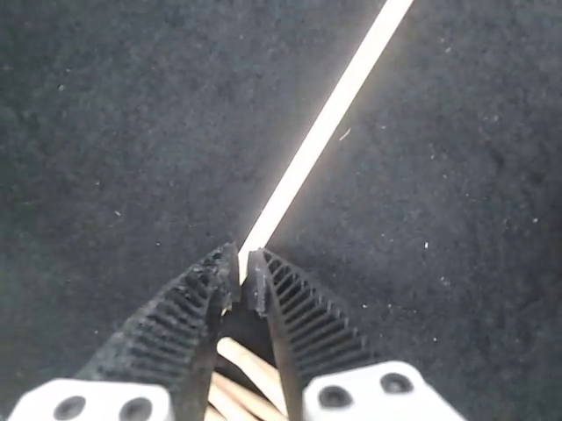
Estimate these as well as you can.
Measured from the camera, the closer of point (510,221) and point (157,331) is point (157,331).
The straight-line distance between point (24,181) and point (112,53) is fifty-two millimetres.
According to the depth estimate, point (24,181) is one hundred thirty-one millimetres from the camera.
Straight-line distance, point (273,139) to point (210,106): twenty-three millimetres.
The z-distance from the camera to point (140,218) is one hundred thirty-three millimetres.
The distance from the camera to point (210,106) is one hundred twenty-six millimetres.
